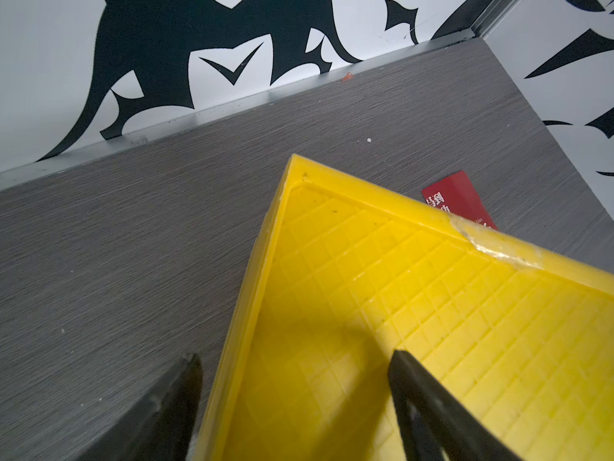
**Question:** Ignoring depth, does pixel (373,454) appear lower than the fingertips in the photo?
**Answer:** Yes.

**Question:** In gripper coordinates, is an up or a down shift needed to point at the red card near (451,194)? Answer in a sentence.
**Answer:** In the end effector's frame, the vertical direction toward the red card near (451,194) is down.

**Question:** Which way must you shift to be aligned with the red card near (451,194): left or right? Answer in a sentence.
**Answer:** Relative to my fingers, the red card near (451,194) is on my right.

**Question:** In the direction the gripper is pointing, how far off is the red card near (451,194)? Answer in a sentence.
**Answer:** The approach depth from the fingertips to the red card near (451,194) is about 32.4 centimetres.

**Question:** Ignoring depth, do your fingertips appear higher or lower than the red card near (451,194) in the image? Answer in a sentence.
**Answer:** In the image, the fingertips appear lower than the red card near (451,194).

